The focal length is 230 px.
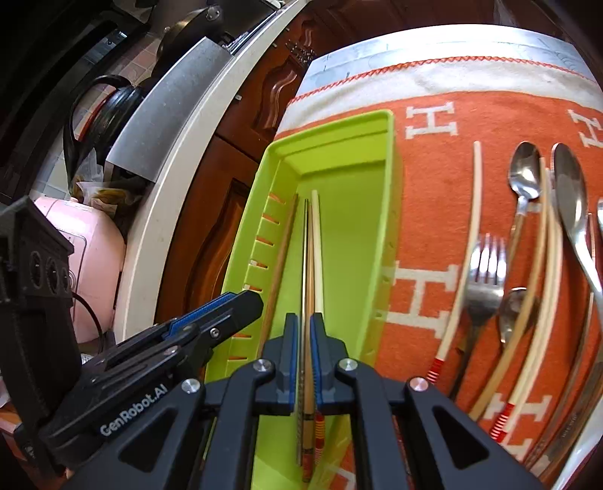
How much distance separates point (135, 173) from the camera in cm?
24.5

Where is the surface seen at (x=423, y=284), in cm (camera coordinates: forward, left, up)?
(12.8, -7.4, -1.5)

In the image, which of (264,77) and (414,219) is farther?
(264,77)

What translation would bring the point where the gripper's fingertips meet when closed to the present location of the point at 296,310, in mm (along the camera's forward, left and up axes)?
(49, 6, -3)

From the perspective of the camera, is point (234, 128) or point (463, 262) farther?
point (234, 128)

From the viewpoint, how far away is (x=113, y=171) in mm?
244

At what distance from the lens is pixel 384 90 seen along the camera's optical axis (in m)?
0.186

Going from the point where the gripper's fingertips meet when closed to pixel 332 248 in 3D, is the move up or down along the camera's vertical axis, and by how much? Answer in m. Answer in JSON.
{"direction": "up", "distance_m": 0.045}

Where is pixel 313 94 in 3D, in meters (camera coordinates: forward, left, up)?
(0.258, -0.016, 0.229)

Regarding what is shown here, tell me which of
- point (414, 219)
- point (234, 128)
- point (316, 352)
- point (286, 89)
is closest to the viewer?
point (316, 352)

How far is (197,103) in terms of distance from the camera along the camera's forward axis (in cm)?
30.4

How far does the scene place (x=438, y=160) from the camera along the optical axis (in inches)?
5.42

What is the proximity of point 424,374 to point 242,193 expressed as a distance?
0.353 m

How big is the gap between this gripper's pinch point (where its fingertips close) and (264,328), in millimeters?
70

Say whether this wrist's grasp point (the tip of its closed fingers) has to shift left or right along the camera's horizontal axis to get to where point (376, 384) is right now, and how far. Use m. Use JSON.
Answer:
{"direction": "right", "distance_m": 0.024}

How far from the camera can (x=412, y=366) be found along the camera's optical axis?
0.382 feet

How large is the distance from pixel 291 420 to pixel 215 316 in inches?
4.29

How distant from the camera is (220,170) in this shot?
1.049 ft

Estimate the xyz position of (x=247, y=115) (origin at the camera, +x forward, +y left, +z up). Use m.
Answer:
(0.347, 0.099, 0.260)

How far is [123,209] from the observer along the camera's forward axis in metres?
0.322

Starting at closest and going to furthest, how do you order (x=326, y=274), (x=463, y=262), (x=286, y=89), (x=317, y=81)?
(x=463, y=262) → (x=326, y=274) → (x=317, y=81) → (x=286, y=89)

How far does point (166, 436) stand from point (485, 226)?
183 millimetres

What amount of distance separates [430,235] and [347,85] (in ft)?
0.727

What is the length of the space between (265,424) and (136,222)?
0.340 meters

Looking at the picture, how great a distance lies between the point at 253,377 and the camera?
7.2cm

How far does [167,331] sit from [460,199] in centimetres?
21.5

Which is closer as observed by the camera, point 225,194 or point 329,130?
point 329,130
